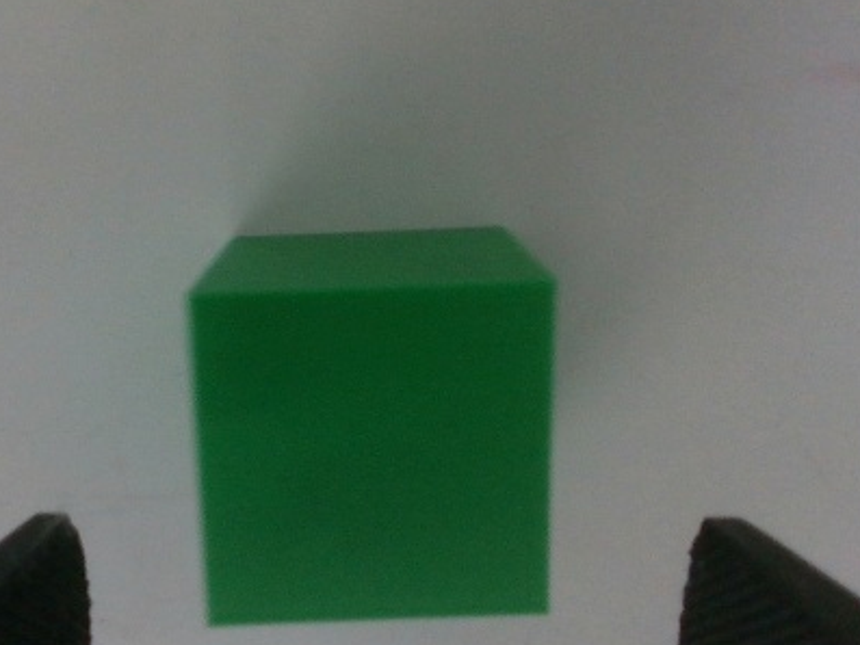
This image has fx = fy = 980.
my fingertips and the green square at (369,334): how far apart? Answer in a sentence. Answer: The green square at (369,334) sits 3.6 centimetres from the gripper's fingertips.
